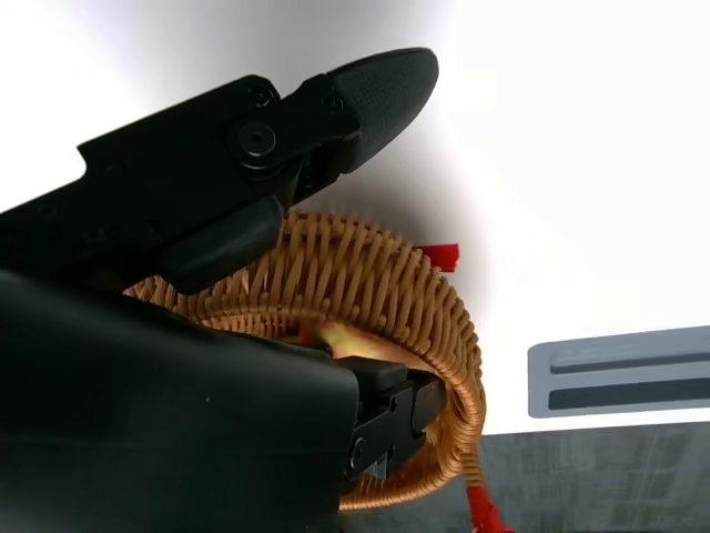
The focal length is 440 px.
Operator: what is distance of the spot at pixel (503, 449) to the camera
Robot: About 144.3 cm from the camera.
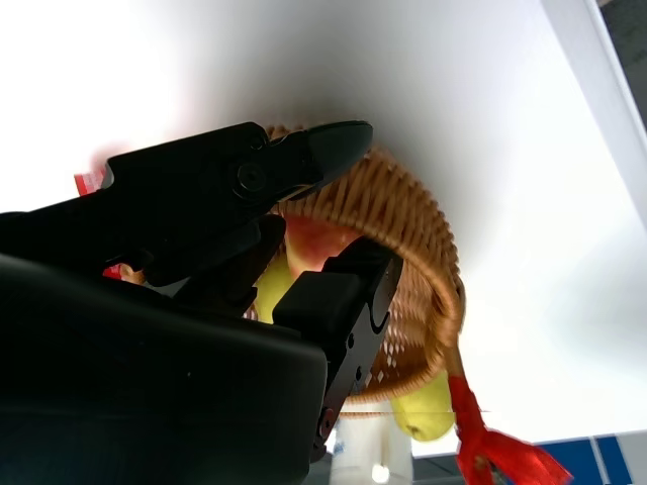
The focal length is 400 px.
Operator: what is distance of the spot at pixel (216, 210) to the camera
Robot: About 7.9 cm from the camera.
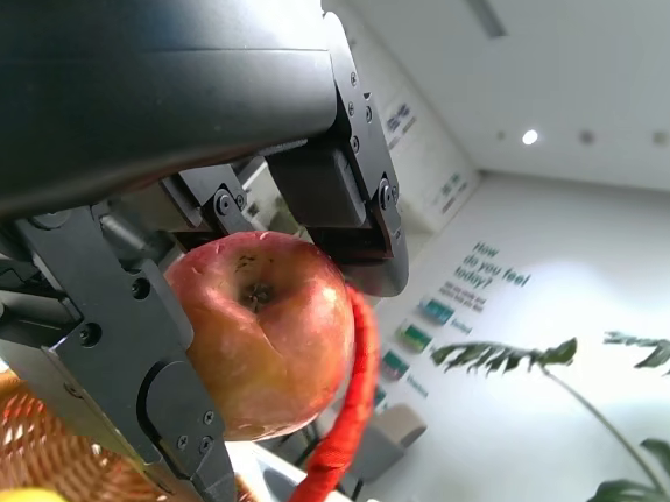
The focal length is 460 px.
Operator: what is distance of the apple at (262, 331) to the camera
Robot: About 12.0 cm from the camera.
